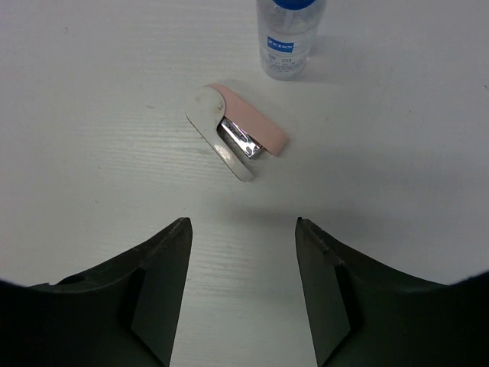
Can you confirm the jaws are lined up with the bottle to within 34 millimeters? no
